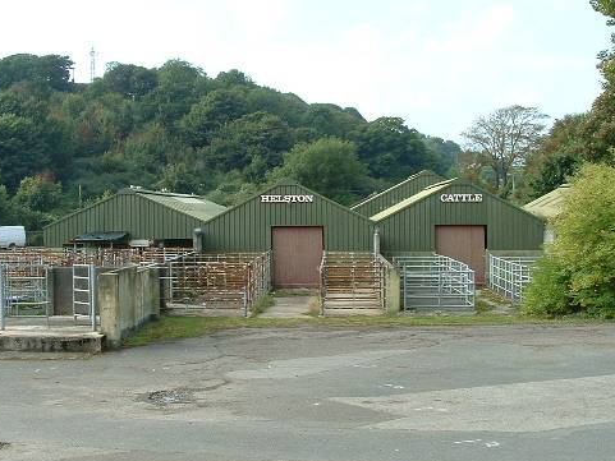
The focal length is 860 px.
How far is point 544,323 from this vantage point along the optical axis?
2017cm

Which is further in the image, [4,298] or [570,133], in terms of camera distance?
[570,133]

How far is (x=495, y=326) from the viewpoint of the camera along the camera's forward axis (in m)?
19.8

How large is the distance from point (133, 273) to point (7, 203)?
192 ft

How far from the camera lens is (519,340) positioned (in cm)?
1741

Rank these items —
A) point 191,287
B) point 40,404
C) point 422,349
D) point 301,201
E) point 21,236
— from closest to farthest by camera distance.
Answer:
point 40,404 → point 422,349 → point 191,287 → point 301,201 → point 21,236

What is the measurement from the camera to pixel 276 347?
17.1m

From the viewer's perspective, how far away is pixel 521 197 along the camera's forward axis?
71.4 metres

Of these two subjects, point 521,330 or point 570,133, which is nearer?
point 521,330

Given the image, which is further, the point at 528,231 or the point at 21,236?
the point at 21,236

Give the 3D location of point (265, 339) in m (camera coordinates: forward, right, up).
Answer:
(18.28, -0.90, -2.30)

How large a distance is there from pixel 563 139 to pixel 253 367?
57372mm

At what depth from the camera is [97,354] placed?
16334 mm

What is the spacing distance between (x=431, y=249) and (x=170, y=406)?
26293 millimetres

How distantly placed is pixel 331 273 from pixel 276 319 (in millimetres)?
9972

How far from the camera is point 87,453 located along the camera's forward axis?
9.11 meters

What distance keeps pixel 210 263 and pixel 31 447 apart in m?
19.1

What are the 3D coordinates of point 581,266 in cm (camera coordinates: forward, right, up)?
(2139, 666, -87)

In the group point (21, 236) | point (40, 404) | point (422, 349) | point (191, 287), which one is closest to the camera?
point (40, 404)

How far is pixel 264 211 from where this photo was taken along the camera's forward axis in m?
36.4

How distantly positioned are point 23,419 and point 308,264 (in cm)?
2560

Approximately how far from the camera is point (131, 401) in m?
12.1

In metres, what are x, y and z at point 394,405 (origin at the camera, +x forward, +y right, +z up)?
(11.57, 1.16, -2.34)
